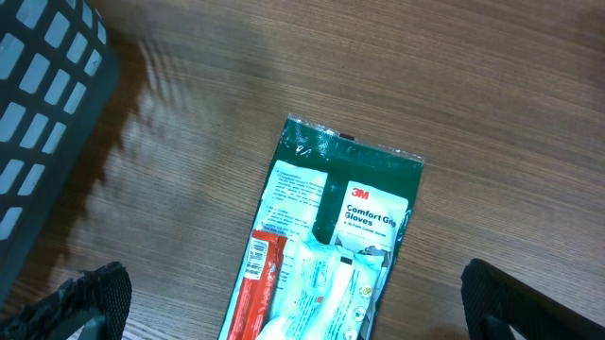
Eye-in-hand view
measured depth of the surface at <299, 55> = 32 centimetres
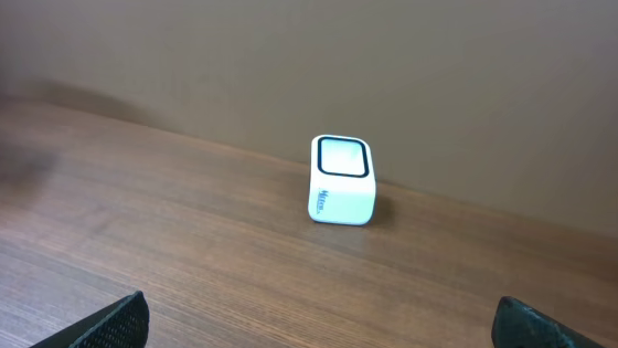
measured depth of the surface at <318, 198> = 48 centimetres
